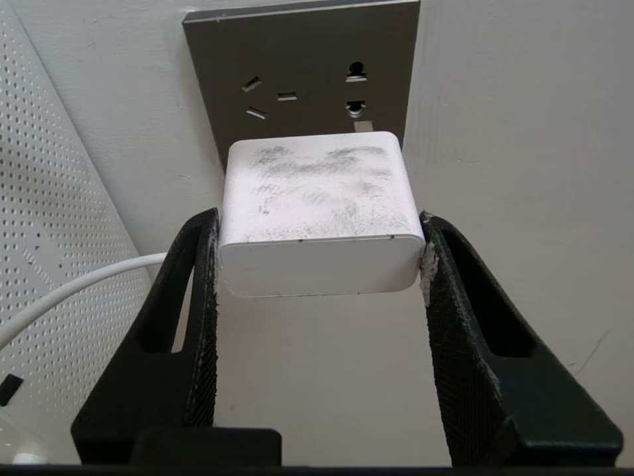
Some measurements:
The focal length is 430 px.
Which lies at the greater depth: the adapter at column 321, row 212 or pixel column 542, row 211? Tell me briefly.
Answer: The more distant is pixel column 542, row 211.
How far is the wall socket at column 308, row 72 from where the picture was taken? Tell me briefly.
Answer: I'd estimate 15.8 centimeters.
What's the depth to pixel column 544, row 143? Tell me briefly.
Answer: Roughly 19.5 centimeters from the viewpoint.
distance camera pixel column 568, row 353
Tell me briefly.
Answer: Roughly 36.8 centimeters from the viewpoint.
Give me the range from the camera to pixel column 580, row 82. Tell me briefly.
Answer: About 17.3 centimeters from the camera.
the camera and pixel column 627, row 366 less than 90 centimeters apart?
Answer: Yes.
